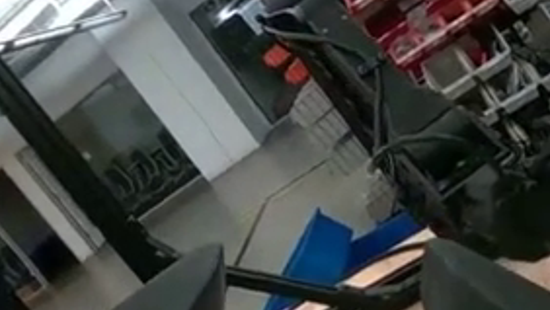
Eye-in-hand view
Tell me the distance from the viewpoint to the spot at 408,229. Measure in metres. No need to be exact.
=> 2.8
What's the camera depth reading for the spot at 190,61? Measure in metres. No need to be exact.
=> 5.8
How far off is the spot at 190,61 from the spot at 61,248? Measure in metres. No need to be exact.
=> 2.0
